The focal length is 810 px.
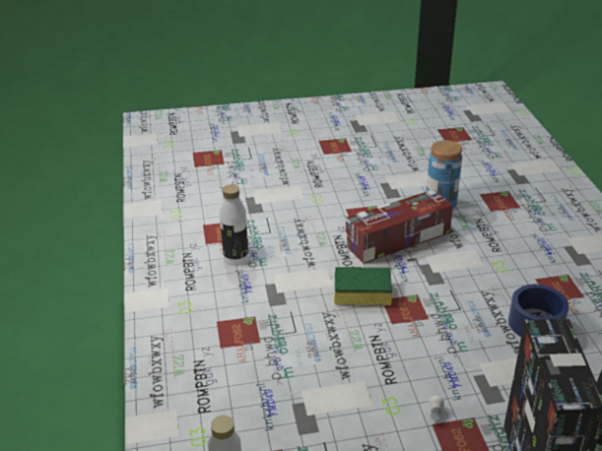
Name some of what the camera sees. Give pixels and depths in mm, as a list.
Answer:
- bulb (435, 407): 1196 mm
- sponge (363, 286): 1403 mm
- bottle (225, 449): 1059 mm

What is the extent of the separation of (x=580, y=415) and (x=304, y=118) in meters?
1.194

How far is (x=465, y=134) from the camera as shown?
191.3 cm

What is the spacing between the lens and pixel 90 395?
2139 millimetres

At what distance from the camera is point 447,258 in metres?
1.521

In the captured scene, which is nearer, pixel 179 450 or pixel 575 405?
pixel 575 405

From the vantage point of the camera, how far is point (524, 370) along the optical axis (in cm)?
106.9

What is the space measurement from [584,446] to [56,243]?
206.9 cm

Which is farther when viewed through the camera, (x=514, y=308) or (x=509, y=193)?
(x=509, y=193)

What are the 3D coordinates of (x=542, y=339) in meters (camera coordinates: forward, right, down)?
(1.033, 0.312, 0.147)

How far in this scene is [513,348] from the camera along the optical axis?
132.1cm

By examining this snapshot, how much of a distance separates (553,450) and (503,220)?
0.712m

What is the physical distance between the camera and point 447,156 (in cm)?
157.1

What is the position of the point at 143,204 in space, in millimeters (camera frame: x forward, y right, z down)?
(1684, -323, -44)

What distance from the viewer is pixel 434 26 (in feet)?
9.302

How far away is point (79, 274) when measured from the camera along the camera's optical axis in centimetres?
255.4

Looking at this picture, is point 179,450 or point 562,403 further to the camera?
point 179,450

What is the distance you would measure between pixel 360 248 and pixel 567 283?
15.08 inches
